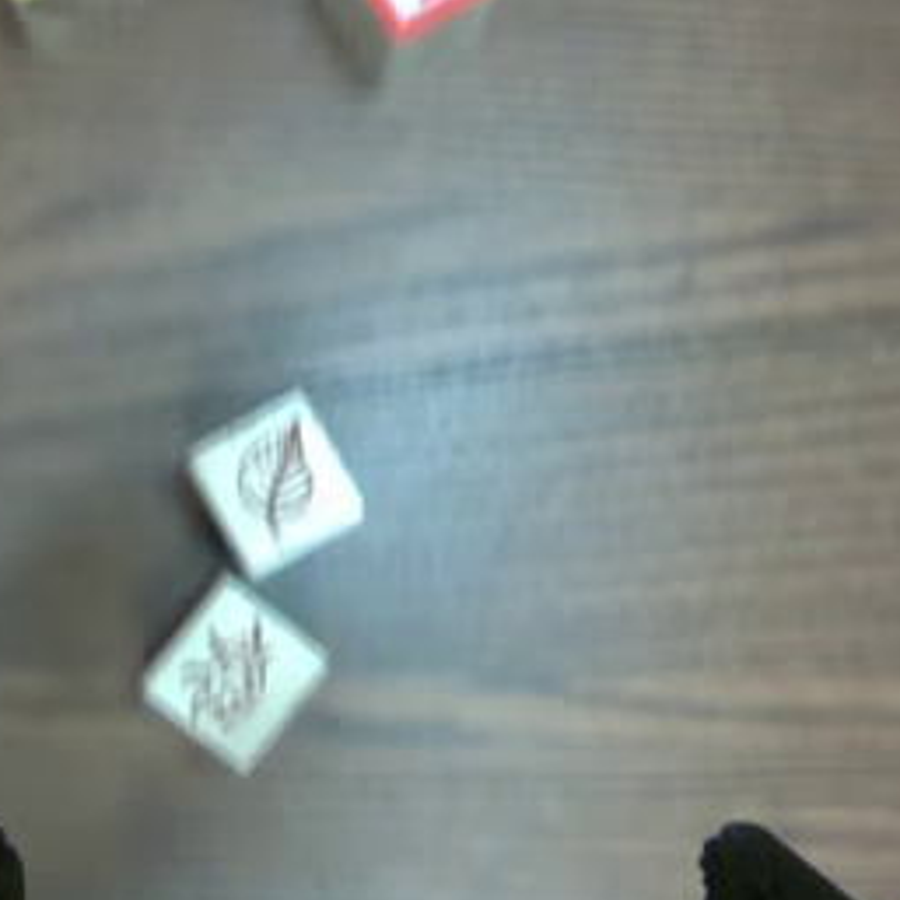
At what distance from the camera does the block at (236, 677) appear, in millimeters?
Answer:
247
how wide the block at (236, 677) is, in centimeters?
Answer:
3
